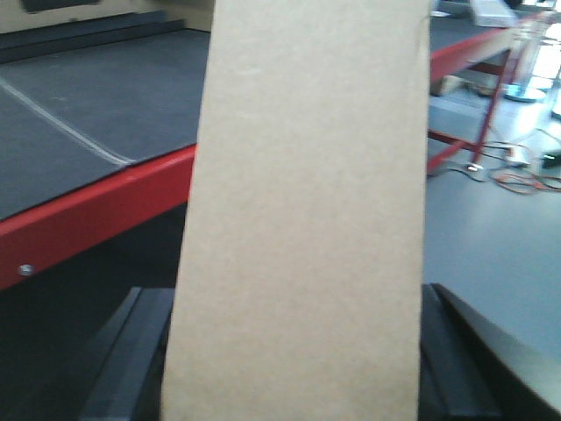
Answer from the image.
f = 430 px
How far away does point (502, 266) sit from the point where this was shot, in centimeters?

171.8

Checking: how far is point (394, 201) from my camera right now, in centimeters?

8.6

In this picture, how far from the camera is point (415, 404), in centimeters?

7.8

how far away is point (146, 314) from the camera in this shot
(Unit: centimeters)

9.2

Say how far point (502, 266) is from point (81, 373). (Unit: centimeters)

190.0

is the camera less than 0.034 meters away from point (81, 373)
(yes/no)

no

